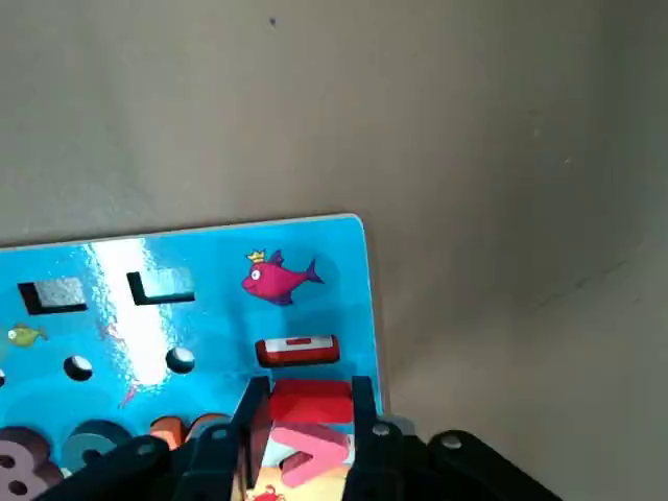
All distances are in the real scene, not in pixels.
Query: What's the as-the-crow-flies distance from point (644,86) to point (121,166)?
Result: 185 millimetres.
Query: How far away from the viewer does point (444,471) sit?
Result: 97 millimetres.
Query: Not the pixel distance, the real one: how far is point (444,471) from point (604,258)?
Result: 107 millimetres.
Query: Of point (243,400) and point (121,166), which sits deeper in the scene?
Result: Point (121,166).
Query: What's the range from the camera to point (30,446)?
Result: 179 millimetres.
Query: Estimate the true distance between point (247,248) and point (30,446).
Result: 137 millimetres.
